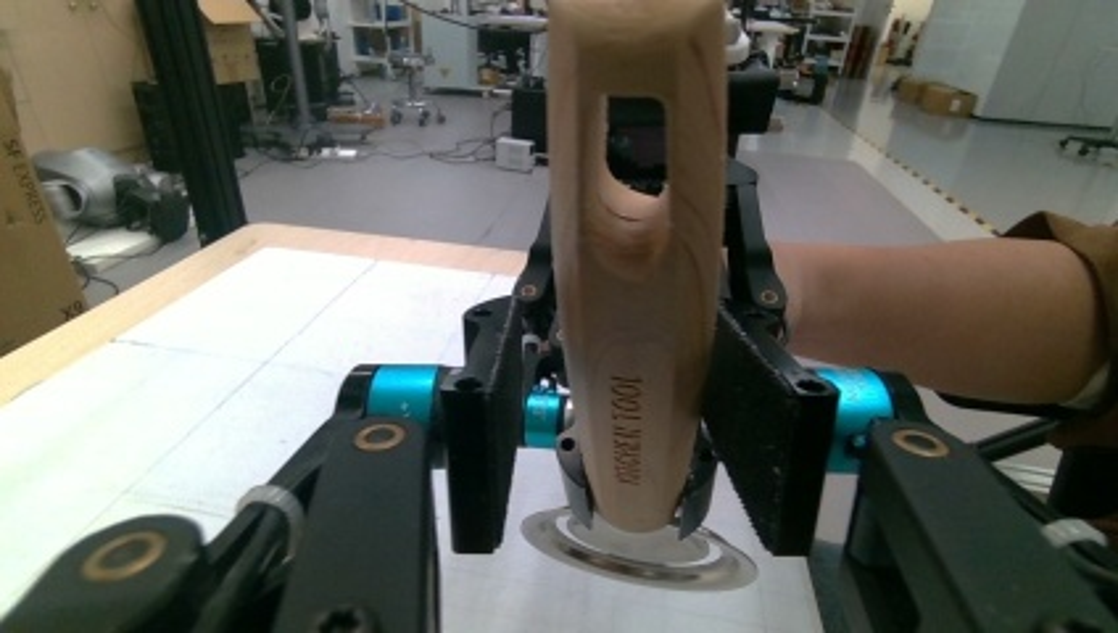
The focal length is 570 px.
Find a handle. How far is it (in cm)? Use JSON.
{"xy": [634, 48], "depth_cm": 6.7}
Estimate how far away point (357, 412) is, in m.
0.083
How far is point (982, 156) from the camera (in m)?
3.589
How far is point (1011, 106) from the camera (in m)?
4.113
